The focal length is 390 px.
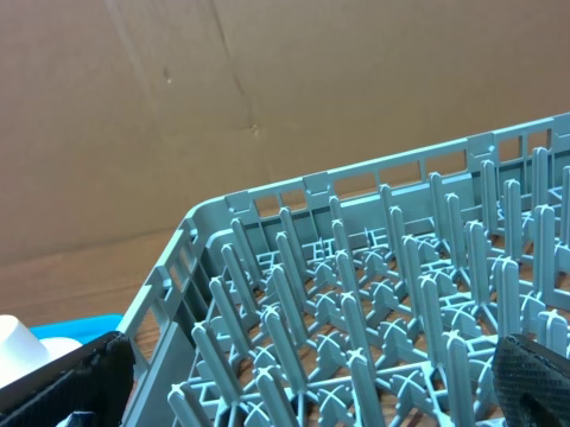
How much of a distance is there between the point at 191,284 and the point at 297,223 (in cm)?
14.5

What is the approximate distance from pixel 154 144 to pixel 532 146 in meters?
0.538

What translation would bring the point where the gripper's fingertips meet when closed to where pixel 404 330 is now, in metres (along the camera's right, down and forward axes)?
(0.093, 0.063, 0.220)

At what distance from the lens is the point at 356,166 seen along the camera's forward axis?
1.426 feet

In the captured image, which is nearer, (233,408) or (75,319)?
(233,408)

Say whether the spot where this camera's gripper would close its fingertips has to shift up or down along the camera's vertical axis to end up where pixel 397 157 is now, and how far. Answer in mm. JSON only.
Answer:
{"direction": "up", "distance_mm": 98}

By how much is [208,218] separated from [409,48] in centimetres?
35.7

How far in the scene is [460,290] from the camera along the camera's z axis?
0.366 metres

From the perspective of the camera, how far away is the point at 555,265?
340 millimetres

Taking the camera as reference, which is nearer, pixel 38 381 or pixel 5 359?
pixel 38 381

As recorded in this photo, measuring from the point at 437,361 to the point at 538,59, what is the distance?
0.462 meters

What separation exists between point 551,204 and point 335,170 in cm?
25.1

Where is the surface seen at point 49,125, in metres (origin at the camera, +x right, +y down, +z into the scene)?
(-0.380, -0.144, 0.648)

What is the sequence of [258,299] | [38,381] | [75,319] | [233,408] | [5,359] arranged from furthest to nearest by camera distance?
[75,319], [258,299], [5,359], [233,408], [38,381]

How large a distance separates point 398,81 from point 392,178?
0.147 meters

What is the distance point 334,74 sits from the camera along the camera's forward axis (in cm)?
55.0

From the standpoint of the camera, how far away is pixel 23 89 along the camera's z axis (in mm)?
628

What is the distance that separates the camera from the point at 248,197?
45.2 centimetres

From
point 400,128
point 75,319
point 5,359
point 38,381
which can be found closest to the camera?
point 38,381

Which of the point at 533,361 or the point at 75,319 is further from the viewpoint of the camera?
the point at 75,319

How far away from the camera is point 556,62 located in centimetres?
49.9

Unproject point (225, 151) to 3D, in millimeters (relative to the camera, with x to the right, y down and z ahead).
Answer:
(-94, -100, 625)

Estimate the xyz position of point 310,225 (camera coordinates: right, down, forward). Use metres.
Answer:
(0.032, 0.015, 0.466)

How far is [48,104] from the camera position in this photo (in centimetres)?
63.2

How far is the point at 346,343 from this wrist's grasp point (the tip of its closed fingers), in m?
0.254

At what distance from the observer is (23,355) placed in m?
0.357

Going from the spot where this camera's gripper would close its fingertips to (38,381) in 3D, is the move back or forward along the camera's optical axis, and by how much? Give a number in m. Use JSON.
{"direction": "back", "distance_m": 0.025}
